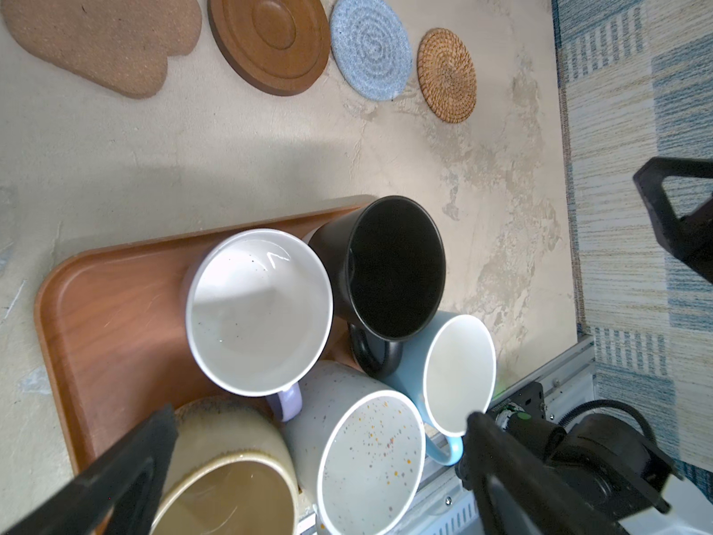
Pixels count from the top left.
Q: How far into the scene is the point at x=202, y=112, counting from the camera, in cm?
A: 22.1 cm.
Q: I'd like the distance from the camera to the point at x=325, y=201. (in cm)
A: 28.8 cm.
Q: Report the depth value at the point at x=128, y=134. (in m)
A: 0.191 m.
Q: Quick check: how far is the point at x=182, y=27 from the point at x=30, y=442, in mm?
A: 285 mm.
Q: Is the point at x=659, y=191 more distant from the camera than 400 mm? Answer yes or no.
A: No.
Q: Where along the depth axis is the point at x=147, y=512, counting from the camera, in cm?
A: 7.7 cm.
